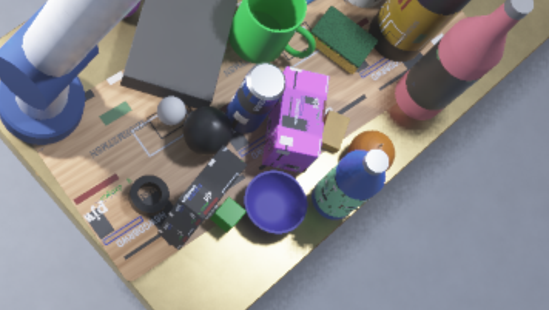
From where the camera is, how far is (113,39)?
1.321 metres

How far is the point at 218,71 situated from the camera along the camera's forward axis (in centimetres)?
130.6

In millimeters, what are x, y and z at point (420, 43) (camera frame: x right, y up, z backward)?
(210, 160, -1377)

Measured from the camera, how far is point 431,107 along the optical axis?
1.364 metres

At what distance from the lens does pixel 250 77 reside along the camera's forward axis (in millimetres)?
1208

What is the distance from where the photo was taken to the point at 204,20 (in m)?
1.325

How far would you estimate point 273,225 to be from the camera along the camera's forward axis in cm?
128.8

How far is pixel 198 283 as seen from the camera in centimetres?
124.2

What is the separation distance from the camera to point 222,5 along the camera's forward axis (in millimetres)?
1341

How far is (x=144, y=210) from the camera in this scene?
1.233 metres
